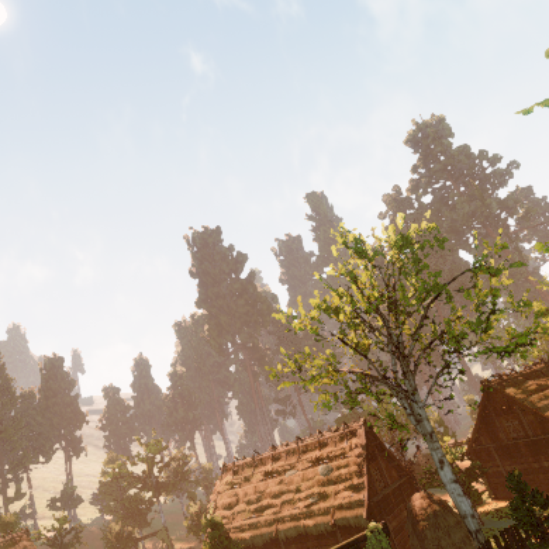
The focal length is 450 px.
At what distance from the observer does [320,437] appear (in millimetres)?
31468

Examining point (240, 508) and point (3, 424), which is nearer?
point (240, 508)

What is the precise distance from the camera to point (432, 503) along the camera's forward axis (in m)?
25.2

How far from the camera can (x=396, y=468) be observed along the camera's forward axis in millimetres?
32043

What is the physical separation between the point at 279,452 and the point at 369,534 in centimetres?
1738

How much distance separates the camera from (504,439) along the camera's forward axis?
3448 centimetres

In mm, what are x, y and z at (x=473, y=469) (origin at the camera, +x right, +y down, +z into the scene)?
(12986, 13178, 32179)

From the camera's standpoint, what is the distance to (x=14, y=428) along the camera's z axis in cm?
6905

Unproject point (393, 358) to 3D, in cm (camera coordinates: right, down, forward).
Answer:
(556, 415, 2292)

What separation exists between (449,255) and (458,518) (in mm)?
62676

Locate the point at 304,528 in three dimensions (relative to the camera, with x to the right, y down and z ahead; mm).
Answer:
(1542, 15049, 26871)

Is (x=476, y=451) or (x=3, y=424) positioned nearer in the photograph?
(x=476, y=451)

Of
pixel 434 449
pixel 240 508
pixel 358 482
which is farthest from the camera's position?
pixel 240 508

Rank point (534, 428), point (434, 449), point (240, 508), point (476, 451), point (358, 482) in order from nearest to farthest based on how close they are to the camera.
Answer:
point (434, 449), point (358, 482), point (240, 508), point (534, 428), point (476, 451)

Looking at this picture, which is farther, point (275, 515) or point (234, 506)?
point (234, 506)

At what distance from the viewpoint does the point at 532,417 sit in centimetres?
3277

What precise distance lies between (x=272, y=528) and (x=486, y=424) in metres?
17.9

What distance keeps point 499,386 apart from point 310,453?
1449 cm

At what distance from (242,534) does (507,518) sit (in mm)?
16638

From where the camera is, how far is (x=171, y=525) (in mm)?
68827

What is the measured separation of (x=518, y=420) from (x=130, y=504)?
149 ft

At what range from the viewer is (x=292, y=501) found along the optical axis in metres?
28.8

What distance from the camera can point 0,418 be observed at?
2641 inches
